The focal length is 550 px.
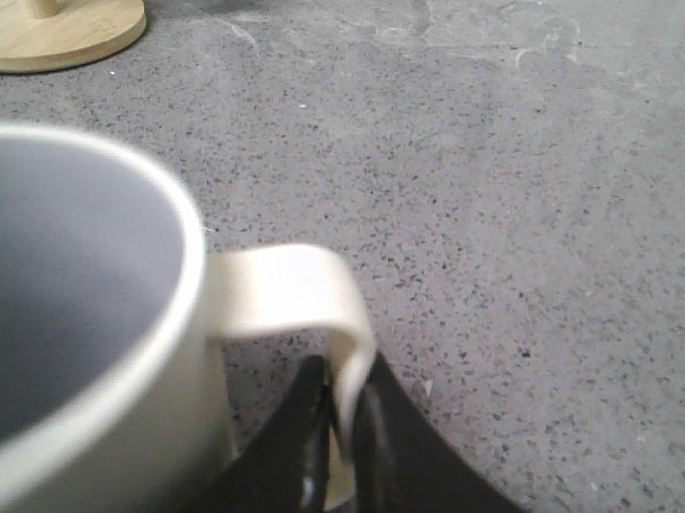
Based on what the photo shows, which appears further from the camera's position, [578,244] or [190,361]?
[578,244]

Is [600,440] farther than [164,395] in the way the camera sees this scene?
Yes

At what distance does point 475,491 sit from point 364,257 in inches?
5.77

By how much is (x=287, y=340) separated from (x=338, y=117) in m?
0.144

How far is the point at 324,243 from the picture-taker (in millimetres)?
216

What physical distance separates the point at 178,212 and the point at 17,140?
0.113 feet

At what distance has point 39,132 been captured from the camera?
0.105 m

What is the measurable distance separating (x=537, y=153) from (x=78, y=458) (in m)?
0.243

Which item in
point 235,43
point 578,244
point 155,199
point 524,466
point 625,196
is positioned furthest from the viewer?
point 235,43

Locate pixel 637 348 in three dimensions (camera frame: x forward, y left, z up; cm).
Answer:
(18.4, -9.6, -3.0)

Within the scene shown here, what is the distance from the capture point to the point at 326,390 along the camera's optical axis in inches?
3.93

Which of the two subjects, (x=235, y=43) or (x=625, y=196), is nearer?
(x=625, y=196)

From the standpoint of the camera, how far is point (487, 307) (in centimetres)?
19.4

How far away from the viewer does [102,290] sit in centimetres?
12.4

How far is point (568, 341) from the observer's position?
0.185 m

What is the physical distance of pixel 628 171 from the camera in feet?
0.841

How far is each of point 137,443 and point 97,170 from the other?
54mm

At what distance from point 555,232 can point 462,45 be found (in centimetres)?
17.9

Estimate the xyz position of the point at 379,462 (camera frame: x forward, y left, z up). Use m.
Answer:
(0.075, -0.005, -0.028)

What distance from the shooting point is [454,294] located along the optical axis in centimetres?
19.9

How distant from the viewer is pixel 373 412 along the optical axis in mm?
89

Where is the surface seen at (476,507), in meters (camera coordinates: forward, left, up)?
(0.064, -0.015, -0.029)

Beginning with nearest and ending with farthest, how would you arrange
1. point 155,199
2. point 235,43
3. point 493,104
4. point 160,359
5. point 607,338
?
1. point 160,359
2. point 155,199
3. point 607,338
4. point 493,104
5. point 235,43
